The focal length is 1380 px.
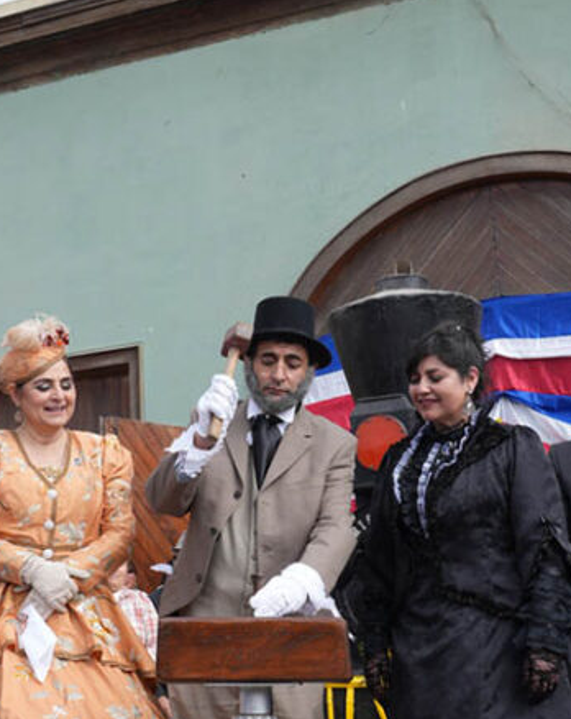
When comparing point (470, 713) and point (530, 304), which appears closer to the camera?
point (470, 713)

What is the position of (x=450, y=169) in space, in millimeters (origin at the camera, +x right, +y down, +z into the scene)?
(900, -1029, 7651)

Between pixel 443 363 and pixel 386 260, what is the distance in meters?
4.16

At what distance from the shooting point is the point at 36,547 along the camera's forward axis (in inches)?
150

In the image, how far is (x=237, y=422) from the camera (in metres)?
4.09

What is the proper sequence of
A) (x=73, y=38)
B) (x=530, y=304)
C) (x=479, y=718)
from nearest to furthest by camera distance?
(x=479, y=718) < (x=530, y=304) < (x=73, y=38)

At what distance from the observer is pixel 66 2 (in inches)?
348

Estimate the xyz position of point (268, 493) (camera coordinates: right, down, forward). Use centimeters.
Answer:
(-5, 38, 392)

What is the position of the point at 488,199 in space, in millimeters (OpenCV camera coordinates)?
(1105, -867, 7633)

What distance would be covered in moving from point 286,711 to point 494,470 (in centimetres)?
90

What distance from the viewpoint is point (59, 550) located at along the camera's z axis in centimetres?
382

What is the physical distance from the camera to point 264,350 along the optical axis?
401cm

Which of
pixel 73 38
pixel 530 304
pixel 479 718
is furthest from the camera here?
pixel 73 38

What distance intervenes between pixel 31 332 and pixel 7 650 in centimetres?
89

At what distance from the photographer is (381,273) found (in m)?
7.77

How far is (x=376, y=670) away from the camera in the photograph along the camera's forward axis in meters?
3.70

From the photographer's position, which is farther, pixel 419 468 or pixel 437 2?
pixel 437 2

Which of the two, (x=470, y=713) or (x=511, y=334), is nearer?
(x=470, y=713)

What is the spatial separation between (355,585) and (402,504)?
0.29 metres

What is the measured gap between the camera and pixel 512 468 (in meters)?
3.67

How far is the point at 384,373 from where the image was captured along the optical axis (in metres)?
5.51

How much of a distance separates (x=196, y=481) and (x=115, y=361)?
474 cm

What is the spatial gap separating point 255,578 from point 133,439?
10.4 feet
